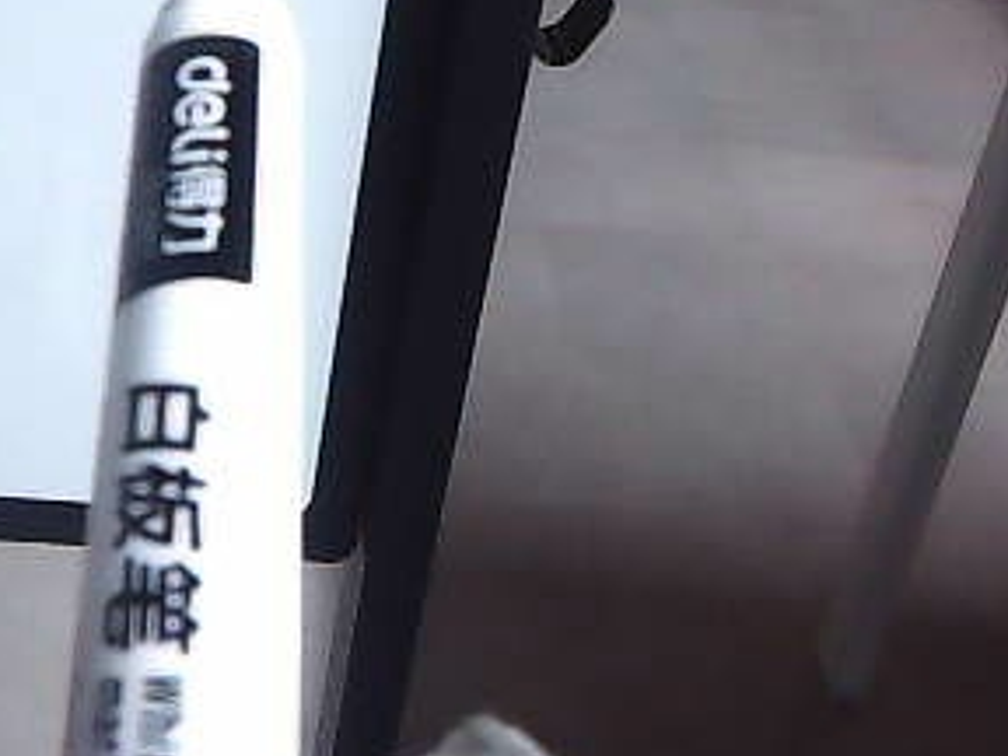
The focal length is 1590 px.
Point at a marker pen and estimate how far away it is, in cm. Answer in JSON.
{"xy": [180, 477], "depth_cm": 9.9}
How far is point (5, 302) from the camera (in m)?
0.445
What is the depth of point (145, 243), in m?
0.113
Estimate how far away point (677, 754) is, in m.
1.364
